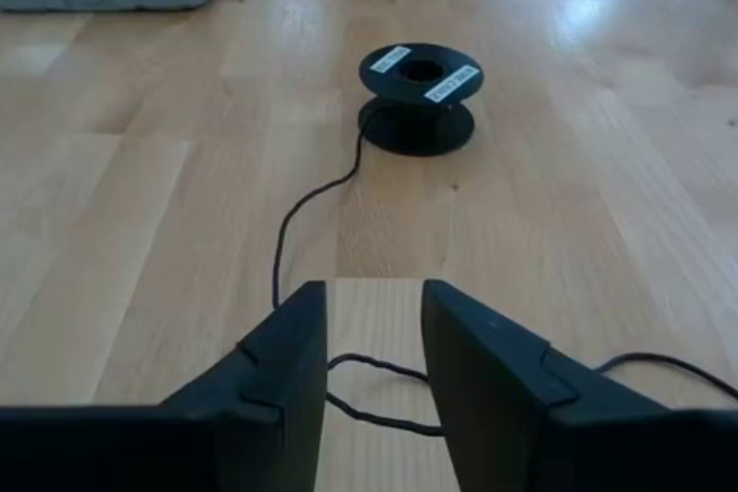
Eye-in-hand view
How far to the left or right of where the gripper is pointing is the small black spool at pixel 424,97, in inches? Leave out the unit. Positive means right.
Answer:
1.6
